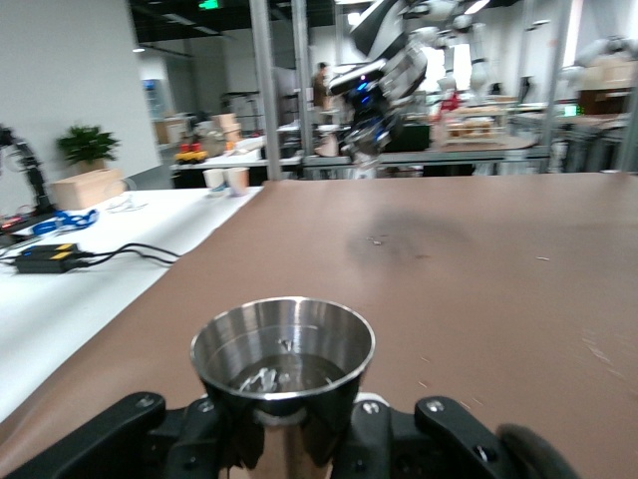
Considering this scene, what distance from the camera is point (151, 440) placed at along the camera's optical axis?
0.328ft

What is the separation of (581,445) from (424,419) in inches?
12.47

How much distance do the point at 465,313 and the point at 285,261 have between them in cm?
33.8

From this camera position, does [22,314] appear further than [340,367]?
Yes

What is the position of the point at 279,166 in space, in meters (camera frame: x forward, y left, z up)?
(1.381, 0.152, 0.277)

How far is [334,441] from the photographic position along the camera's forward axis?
95mm

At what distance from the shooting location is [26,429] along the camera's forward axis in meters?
0.372

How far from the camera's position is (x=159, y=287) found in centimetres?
65.3

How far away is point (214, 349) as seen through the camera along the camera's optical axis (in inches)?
4.86

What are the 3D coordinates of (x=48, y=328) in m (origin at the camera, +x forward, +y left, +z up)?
(0.561, 0.401, -0.125)

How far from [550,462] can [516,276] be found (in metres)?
0.602

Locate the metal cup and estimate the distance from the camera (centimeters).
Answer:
(284, 354), 14.1 centimeters

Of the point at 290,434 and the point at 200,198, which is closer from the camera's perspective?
the point at 290,434

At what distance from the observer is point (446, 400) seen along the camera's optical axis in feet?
0.352

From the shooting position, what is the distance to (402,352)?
1.486 feet

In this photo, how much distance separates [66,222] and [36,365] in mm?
685

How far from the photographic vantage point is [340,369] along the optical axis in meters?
0.131

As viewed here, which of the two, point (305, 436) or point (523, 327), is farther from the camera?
point (523, 327)
